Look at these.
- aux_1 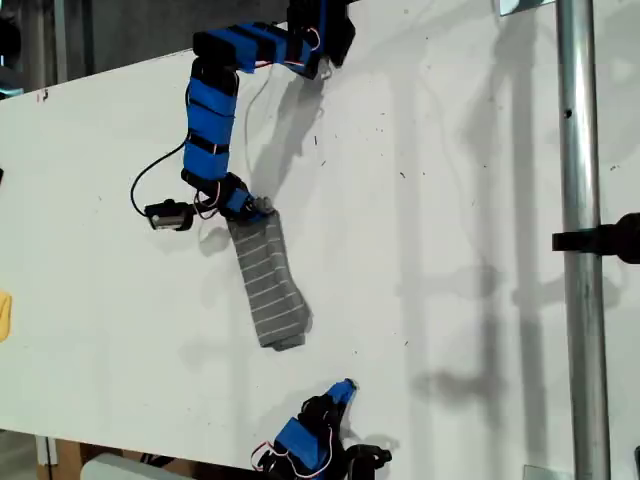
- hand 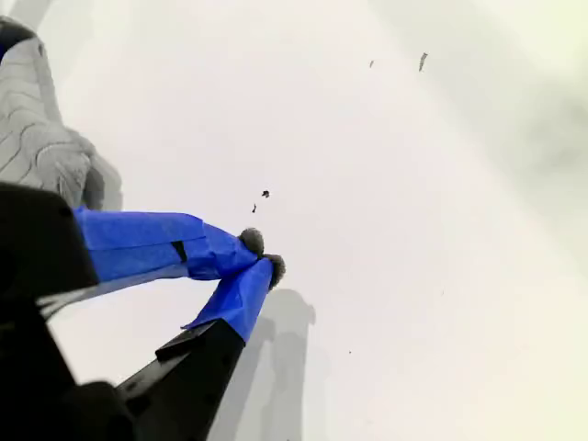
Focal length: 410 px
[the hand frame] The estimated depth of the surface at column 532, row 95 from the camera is 15 cm.
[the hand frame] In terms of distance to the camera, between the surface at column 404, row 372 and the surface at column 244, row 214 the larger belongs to the surface at column 244, row 214.
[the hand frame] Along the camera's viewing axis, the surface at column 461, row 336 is 13 cm out.
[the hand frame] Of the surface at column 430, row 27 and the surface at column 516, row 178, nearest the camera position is the surface at column 516, row 178.
